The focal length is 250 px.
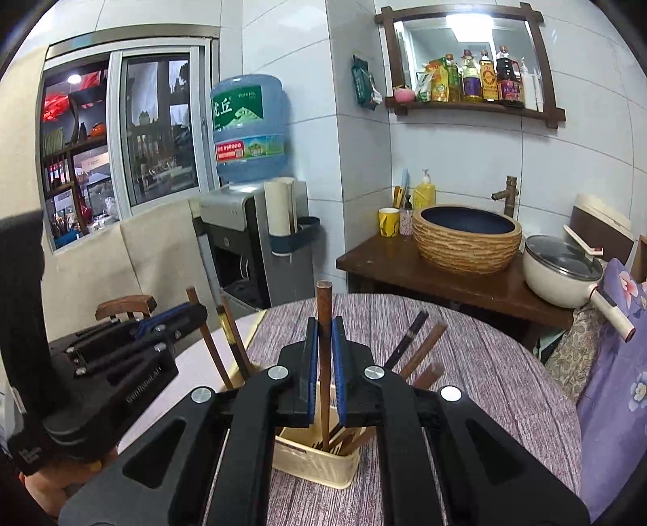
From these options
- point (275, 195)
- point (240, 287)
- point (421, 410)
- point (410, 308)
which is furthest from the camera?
point (240, 287)

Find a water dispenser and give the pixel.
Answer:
[251,227]

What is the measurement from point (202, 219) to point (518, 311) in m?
1.096

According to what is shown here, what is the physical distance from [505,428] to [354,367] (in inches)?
14.63

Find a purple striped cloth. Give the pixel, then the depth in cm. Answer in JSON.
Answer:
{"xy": [465, 364], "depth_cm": 37.5}

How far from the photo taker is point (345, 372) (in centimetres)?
7.8

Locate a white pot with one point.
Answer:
(559, 274)

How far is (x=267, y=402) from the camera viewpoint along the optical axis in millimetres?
63

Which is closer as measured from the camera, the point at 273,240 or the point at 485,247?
the point at 485,247

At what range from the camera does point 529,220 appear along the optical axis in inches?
29.01

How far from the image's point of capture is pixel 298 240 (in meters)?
0.781

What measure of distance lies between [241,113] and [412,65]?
0.762 m

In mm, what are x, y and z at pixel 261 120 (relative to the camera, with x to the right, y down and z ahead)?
(-200, -448, 687)

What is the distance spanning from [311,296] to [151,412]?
81.8 centimetres

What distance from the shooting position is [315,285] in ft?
3.513

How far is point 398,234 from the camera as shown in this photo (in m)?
1.003

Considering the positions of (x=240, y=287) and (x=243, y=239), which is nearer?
(x=243, y=239)

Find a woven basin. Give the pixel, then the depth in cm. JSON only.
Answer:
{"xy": [469, 238], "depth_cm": 56.9}

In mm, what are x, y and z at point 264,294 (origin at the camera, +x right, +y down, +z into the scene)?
(-213, 119, 862)

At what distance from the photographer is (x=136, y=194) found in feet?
2.362

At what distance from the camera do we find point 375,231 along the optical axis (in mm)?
1031
